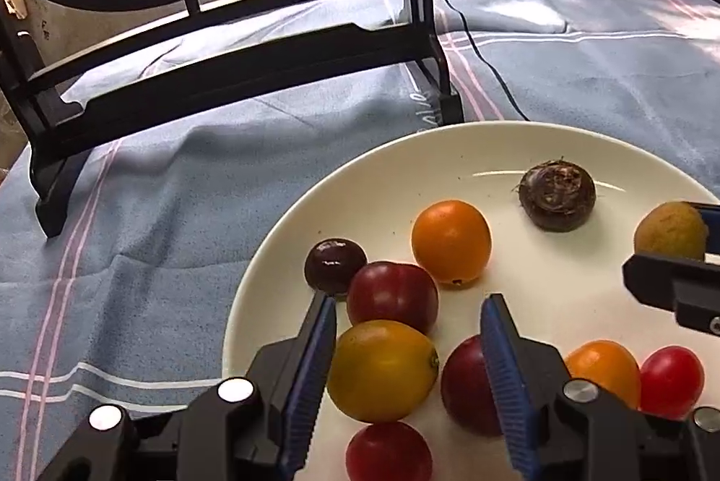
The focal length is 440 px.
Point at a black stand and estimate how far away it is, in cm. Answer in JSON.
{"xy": [61, 131], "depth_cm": 30.2}
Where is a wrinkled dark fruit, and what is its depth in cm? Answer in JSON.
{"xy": [555, 193], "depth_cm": 22.5}
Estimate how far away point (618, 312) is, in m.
0.19
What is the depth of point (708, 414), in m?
0.06
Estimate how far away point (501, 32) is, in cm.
43.6
